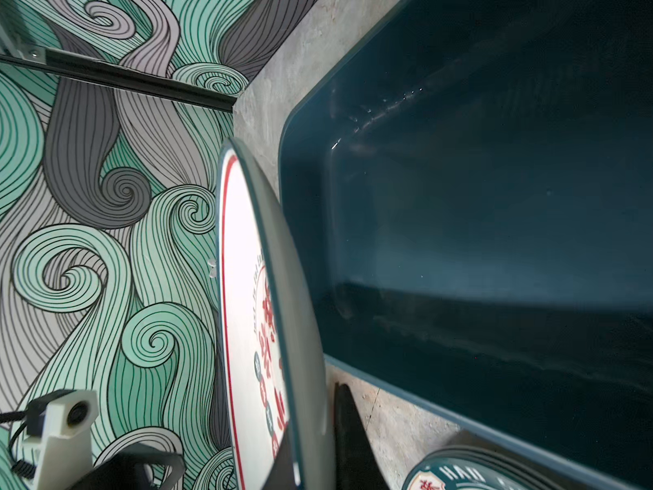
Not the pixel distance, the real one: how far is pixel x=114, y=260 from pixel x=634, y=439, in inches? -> ~30.0 inches
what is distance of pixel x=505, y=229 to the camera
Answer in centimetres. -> Its depth is about 19.8 centimetres.
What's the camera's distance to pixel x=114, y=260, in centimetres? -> Pixel x=114, y=260 sits about 59.4 centimetres away.
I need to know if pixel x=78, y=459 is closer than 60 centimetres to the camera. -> yes
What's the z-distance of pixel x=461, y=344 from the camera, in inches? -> Roughly 8.8 inches.
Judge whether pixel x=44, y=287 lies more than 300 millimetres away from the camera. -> yes
